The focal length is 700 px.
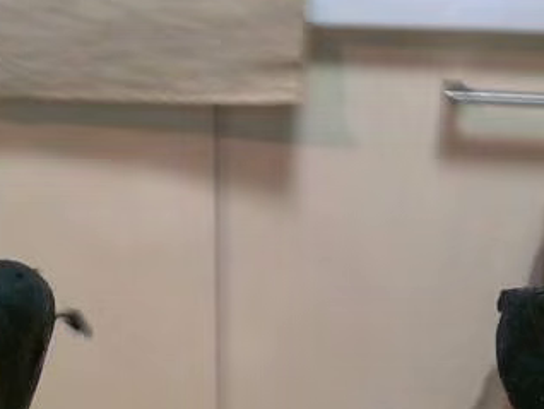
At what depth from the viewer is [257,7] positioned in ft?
1.790

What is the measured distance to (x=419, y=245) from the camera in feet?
2.086

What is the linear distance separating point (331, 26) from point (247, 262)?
0.237 m

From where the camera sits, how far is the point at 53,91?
587 millimetres

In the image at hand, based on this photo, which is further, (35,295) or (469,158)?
(469,158)

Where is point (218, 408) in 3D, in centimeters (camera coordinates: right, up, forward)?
(-6.0, -22.8, 75.7)

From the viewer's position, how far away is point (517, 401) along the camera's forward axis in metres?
0.098

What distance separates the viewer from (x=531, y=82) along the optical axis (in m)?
0.564

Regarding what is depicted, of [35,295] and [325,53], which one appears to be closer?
[35,295]

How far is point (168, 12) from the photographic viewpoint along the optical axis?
555 millimetres

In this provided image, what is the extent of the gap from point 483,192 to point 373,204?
3.66 inches

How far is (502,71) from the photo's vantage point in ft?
1.847

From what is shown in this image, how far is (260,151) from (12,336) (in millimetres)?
540

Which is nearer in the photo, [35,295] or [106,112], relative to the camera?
[35,295]

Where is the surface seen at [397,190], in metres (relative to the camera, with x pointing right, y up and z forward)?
(0.110, 0.011, 0.617)

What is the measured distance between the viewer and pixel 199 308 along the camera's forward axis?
0.702m

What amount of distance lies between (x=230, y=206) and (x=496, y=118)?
24.3cm
